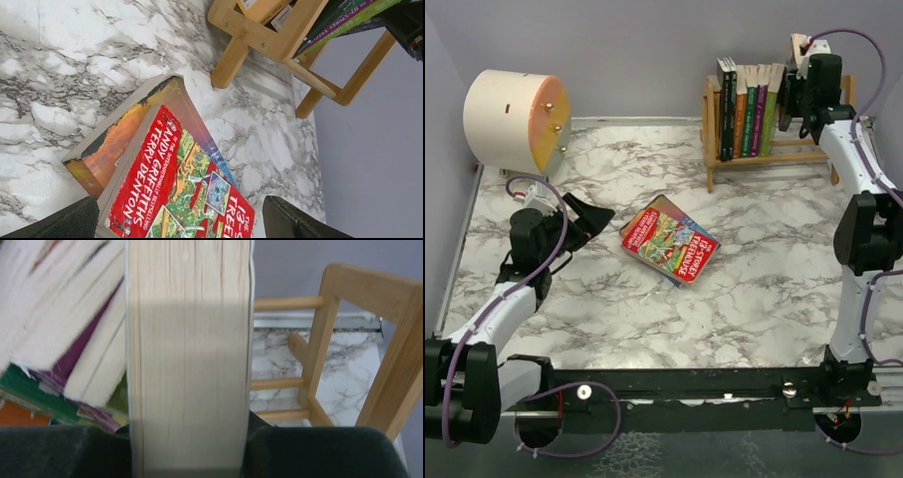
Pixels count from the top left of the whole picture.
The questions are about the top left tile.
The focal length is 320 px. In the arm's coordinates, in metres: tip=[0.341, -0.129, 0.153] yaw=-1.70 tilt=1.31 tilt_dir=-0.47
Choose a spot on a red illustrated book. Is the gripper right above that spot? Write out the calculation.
Red illustrated book: at (182, 211)
Going straight down, the gripper lands at: (33, 221)
Gap right in the picture ~ 0.118 m
Gap up in the picture ~ 0.015 m
Picture right, in the arm's axes = (cos(yaw), sin(yaw)) = (cos(-1.70), sin(-1.70)) = (-0.129, -0.992)
Picture up, in the arm's axes = (-sin(yaw), cos(yaw)) = (0.992, -0.129)
Move = gap right * picture right + gap up * picture up = 0.118 * (-0.129, -0.992) + 0.015 * (0.992, -0.129) = (0.000, -0.119) m
Goal = tip + move = (0.341, -0.129) + (0.000, -0.119) = (0.341, -0.248) m
Length of the move = sqrt(0.000**2 + (-0.119)**2) = 0.119 m
Lined up (within 0.02 m)? 0.119 >= 0.02, so no
